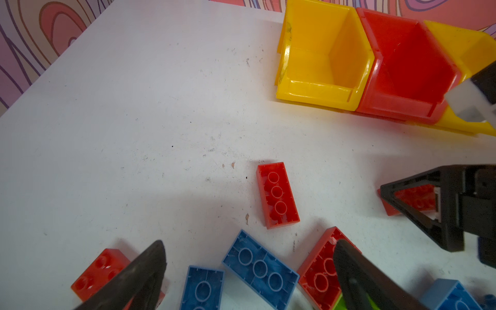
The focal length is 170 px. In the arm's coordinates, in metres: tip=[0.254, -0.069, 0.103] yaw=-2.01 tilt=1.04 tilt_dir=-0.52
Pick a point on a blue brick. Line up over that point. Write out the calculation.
Blue brick: pixel (447, 296)
Going straight down, the gripper lands at: (237, 260)
Offset right in the picture ≈ 0.194 m
Offset up in the picture ≈ -0.030 m
Picture right, in the arm's axes = (cos(yaw), sin(yaw)) = (cos(-2.01), sin(-2.01)) = (-0.425, -0.905)
Picture up, in the arm's axes = (-sin(yaw), cos(yaw)) = (0.905, -0.425)
Move = offset right · picture right + offset up · picture up = 0.194 · (-0.425, -0.905) + (-0.030) · (0.905, -0.425) = (-0.110, -0.163) m
Goal = tip + move = (0.254, -0.069) + (-0.110, -0.163) = (0.144, -0.232) m
Length of the move = √((-0.110)² + (-0.163)²) = 0.197 m
Lined up to begin with (within 0.02 m)? 0.197 ≥ 0.02, so no
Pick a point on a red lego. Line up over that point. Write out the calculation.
Red lego: pixel (276, 195)
Going straight down, the gripper lands at: (237, 260)
Offset right in the picture ≈ 0.044 m
Offset up in the picture ≈ 0.059 m
Picture right, in the arm's axes = (cos(yaw), sin(yaw)) = (cos(-2.01), sin(-2.01)) = (-0.425, -0.905)
Picture up, in the arm's axes = (-sin(yaw), cos(yaw)) = (0.905, -0.425)
Move = offset right · picture right + offset up · picture up = 0.044 · (-0.425, -0.905) + 0.059 · (0.905, -0.425) = (0.035, -0.065) m
Goal = tip + move = (0.254, -0.069) + (0.035, -0.065) = (0.289, -0.134) m
Length of the move = √(0.035² + (-0.065)²) = 0.074 m
Lined up to begin with (within 0.02 m)? 0.074 ≥ 0.02, so no
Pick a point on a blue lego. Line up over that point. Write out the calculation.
Blue lego: pixel (262, 271)
Going straight down, the gripper lands at: (237, 260)
Offset right in the picture ≈ 0.023 m
Offset up in the picture ≈ -0.009 m
Picture right, in the arm's axes = (cos(yaw), sin(yaw)) = (cos(-2.01), sin(-2.01)) = (-0.425, -0.905)
Picture up, in the arm's axes = (-sin(yaw), cos(yaw)) = (0.905, -0.425)
Move = offset right · picture right + offset up · picture up = 0.023 · (-0.425, -0.905) + (-0.009) · (0.905, -0.425) = (-0.018, -0.017) m
Goal = tip + move = (0.254, -0.069) + (-0.018, -0.017) = (0.236, -0.086) m
Length of the move = √((-0.018)² + (-0.017)²) = 0.025 m
Lined up to begin with (within 0.02 m)? 0.025 ≥ 0.02, so no
